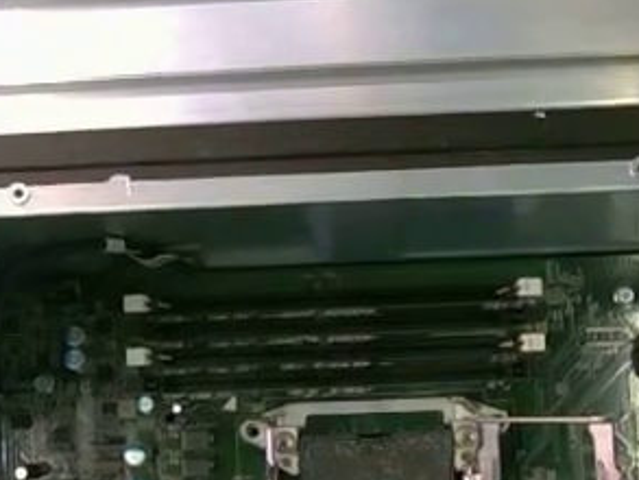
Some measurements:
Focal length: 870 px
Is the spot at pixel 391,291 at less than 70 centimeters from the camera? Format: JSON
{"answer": true}
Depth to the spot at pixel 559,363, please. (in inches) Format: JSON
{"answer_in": 13.0}
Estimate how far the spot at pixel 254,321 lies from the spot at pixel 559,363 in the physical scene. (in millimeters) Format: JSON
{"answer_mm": 119}
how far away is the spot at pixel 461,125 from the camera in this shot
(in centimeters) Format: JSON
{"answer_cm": 19.3}
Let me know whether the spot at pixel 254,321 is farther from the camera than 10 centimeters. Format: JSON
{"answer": true}
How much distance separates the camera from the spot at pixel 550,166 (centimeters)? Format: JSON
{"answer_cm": 19.1}
